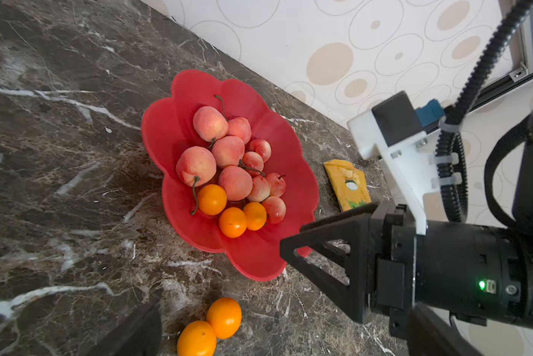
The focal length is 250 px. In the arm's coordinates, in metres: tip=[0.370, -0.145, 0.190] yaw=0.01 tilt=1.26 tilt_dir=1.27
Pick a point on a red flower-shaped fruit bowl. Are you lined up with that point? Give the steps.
Red flower-shaped fruit bowl: pixel (166, 133)
Where the gripper would land if lowered straight down: (125, 353)
Offset right in the image ≈ -0.033 m (as if seen from straight overhead; perspective puts the point's pixel right of the landing spot)
Offset up in the image ≈ 0.181 m
Image right, in the arm's axes = (cos(yaw), sin(yaw)) = (cos(0.01), sin(0.01)) = (1.000, 0.010)
Image up, in the arm's axes = (-sin(yaw), cos(yaw)) = (-0.010, 1.000)
Move = offset right * image right + offset up * image up = -0.033 * (1.000, 0.010) + 0.181 * (-0.010, 1.000) = (-0.035, 0.181) m
Target = tip + move = (0.370, -0.145) + (-0.035, 0.181) = (0.335, 0.036) m
Length of the move = sqrt((-0.035)^2 + 0.181^2) = 0.184 m
Lined up (within 0.02 m)? 0.184 >= 0.02, so no
